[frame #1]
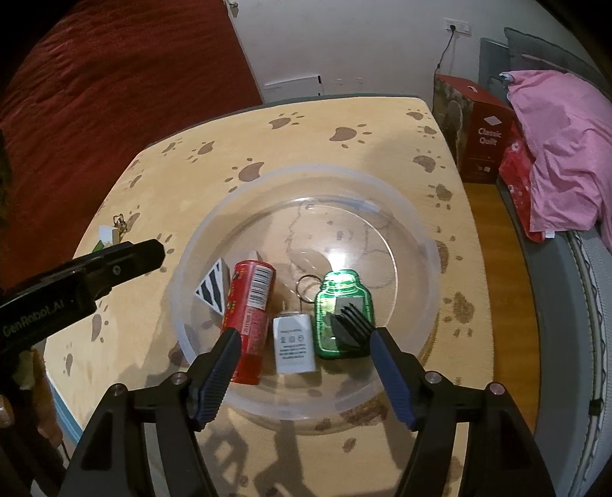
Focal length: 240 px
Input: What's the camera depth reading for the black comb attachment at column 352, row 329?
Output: Somewhere near 5.7 in.
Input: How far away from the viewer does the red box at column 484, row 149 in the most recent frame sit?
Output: Depth: 33.5 in.
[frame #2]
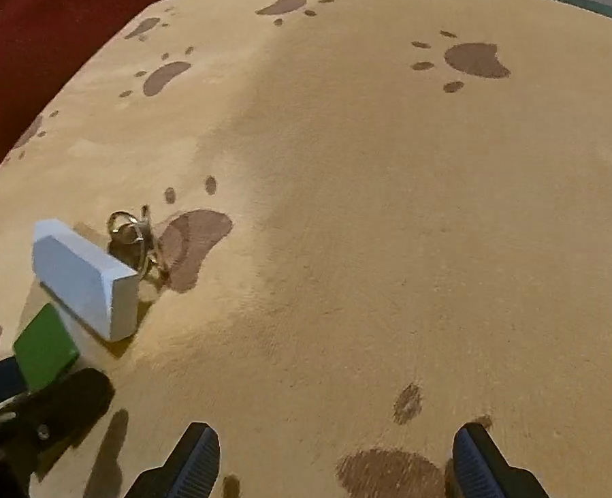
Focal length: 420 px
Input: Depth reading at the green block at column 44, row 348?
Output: Maybe 5.7 in.
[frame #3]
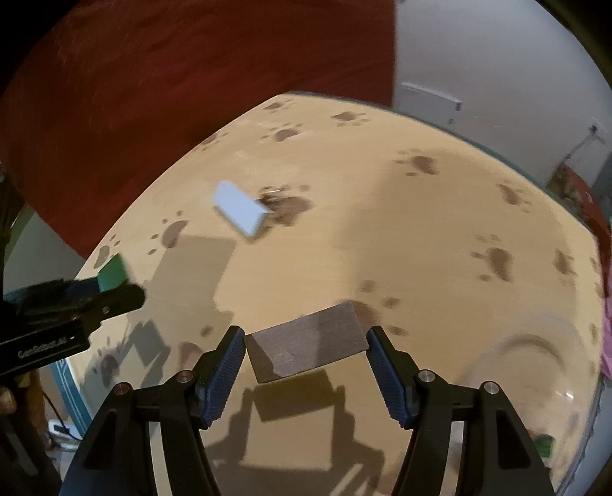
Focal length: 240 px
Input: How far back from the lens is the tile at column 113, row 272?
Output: I'd estimate 5.3 in.
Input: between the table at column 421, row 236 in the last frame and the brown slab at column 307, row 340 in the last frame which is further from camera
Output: The table, I'd say.
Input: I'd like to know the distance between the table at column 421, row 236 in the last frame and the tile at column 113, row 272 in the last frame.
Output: Around 11.0 in, point to point.
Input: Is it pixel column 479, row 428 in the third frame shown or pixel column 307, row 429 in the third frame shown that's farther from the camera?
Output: Pixel column 307, row 429 in the third frame shown, I'd say.
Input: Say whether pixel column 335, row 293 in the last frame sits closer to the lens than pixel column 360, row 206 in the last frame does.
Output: Yes.
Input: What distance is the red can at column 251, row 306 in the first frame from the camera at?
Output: The red can at column 251, row 306 in the first frame sits about 6.3 in away.
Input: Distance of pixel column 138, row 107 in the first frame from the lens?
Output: Roughly 19.1 in.
